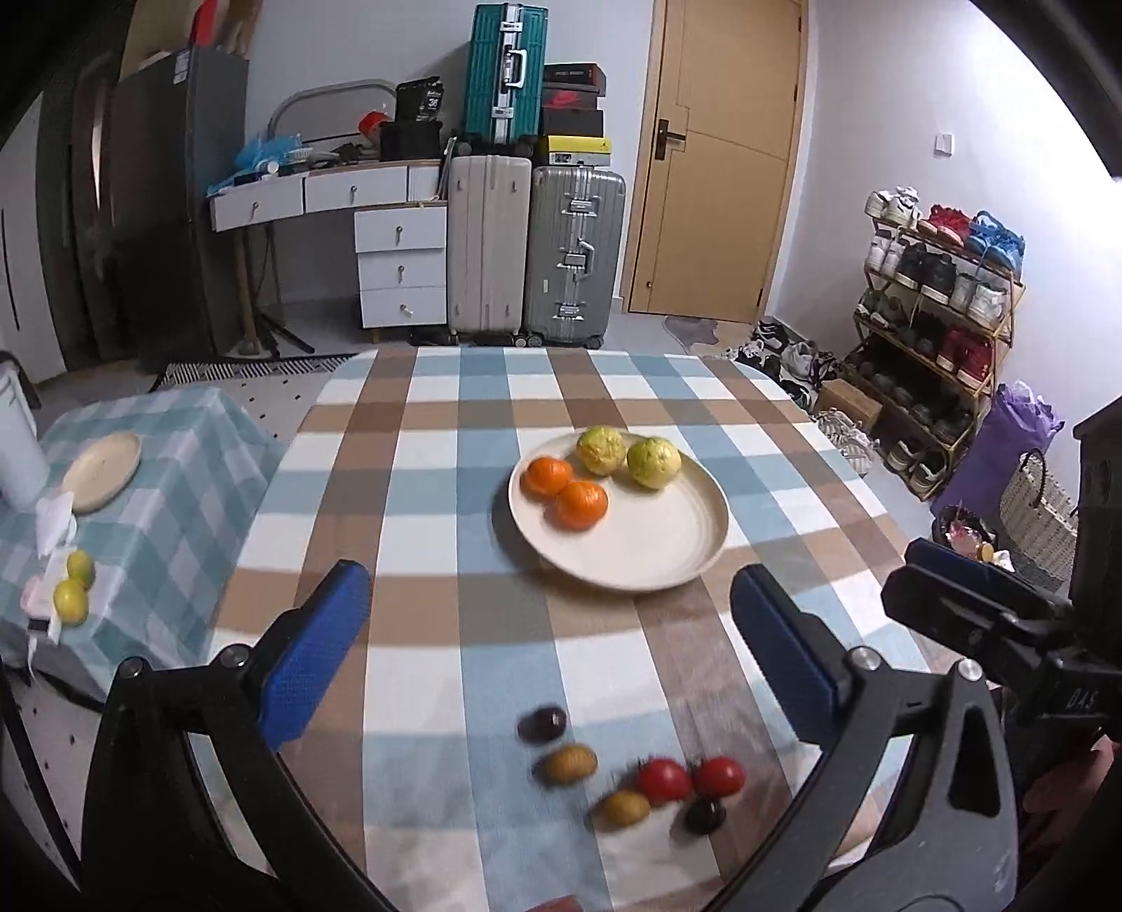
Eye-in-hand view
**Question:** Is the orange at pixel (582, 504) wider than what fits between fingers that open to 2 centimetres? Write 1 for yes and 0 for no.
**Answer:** 1

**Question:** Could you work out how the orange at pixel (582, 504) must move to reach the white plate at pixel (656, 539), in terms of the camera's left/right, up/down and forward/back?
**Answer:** 7 centimetres to the right; 3 centimetres down; 1 centimetre forward.

